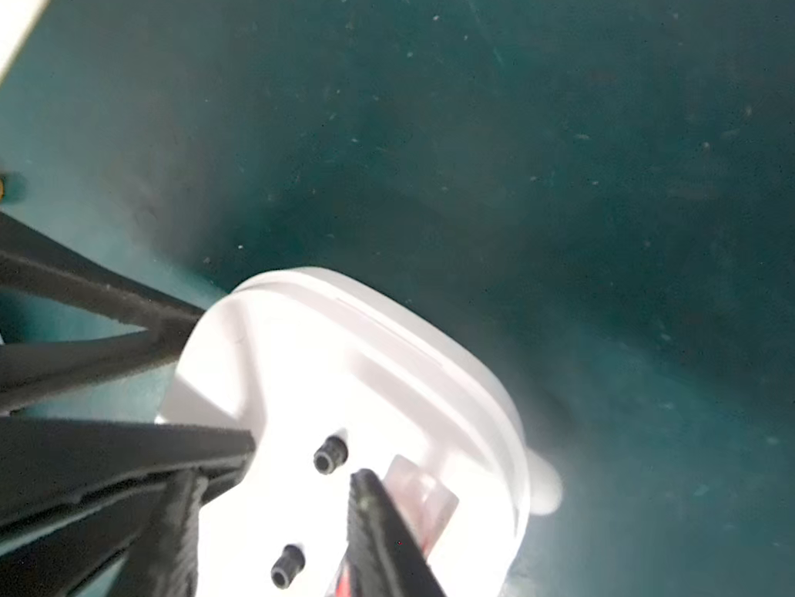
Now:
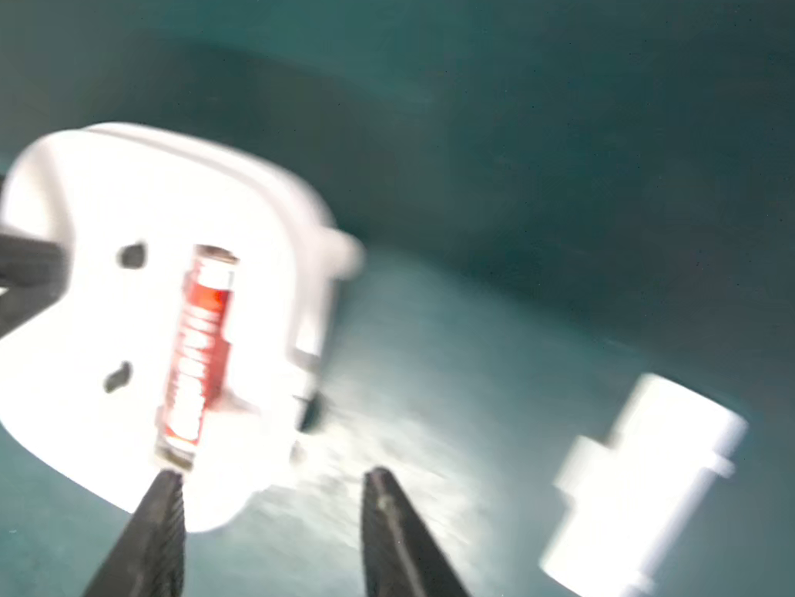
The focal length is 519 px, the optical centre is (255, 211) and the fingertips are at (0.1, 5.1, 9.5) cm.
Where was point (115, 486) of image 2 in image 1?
out of view
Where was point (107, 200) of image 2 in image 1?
[303, 381]
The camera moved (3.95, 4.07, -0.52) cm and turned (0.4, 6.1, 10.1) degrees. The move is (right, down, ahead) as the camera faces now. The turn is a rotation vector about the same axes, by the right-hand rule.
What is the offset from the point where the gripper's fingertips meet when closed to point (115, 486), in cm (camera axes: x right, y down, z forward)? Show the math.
Same point in image 1: out of view, so can't triangulate
Estimated depth ~ 13.4 cm
Right of the camera ~ -3.6 cm
Down from the camera ~ 6.6 cm
From the fingertips = (right, down, depth) - fingertips = (-3.6, 6.6, 13.4) - (0.1, 5.1, 9.5) = (-3.7, 1.5, 3.9) cm
Between the fingers? no
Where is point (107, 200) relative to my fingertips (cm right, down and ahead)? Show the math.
Same point in image 1: (303, 381)
Lens distortion: small
Corrected for the turn = (303, 381) rotated by (-0.4, -6.1, -10.1) degrees = (277, 378)
Parallax in y = 378 - 200 = 178 px
Pixels from centre = 378 - 211 = 167 px
Depth = (focal length * move down - pixels from centre * move ahead) / parallax = (519 * 4.07 - 167 * (-0.52)) / 178 = (2112.33 - (-86.84)) / 178 = 2199.17 / 178 = 12.4 cm
Right of the camera = (x - centre x) * depth / focal length = (107 - 255) * 12.4 / 519 = -3.5 cm
Down from the camera = (y - centre y) * depth / focal length = (200 - 211) * 12.4 / 519 = -0.3 cm
From the fingertips = (right, down, depth) - fingertips = (-3.5, -0.3, 12.4) - (0.1, 5.1, 9.5) = (-3.6, -5.4, 2.9) cm
Between the fingers? no
